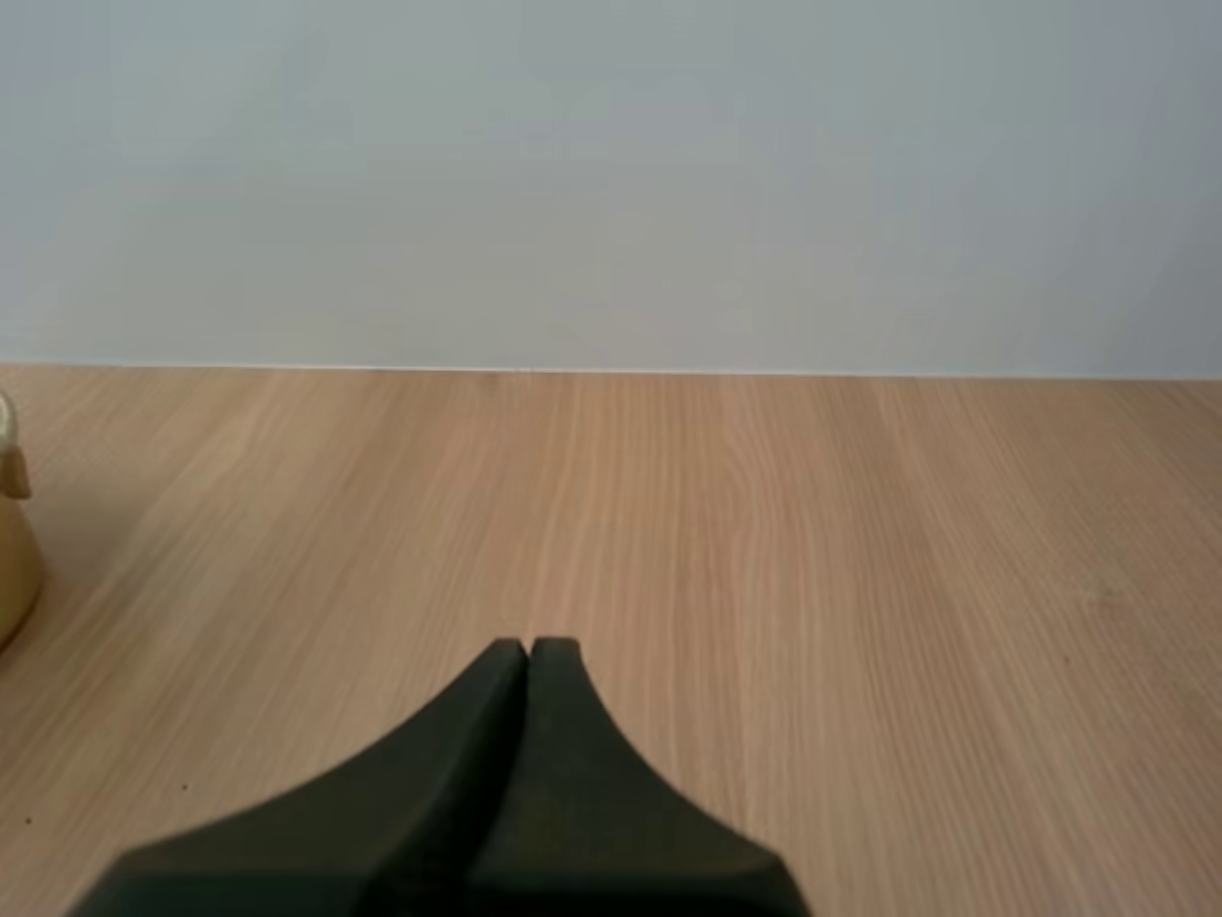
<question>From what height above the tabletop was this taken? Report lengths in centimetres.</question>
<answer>21.7 cm</answer>
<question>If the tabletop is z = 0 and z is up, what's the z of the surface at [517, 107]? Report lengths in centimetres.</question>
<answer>14.3 cm</answer>
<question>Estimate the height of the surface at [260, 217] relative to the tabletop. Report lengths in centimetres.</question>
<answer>9.3 cm</answer>
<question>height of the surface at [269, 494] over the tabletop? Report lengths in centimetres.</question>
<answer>0.0 cm</answer>
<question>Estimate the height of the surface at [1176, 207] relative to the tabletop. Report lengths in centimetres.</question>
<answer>9.5 cm</answer>
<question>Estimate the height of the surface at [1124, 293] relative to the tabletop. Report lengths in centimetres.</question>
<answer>5.1 cm</answer>
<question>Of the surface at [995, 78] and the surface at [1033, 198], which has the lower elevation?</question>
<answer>The surface at [1033, 198]</answer>
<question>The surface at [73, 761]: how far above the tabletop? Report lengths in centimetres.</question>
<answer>0.0 cm</answer>
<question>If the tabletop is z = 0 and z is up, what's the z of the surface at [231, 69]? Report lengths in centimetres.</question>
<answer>16.3 cm</answer>
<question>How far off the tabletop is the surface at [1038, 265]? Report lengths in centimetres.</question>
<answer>6.6 cm</answer>
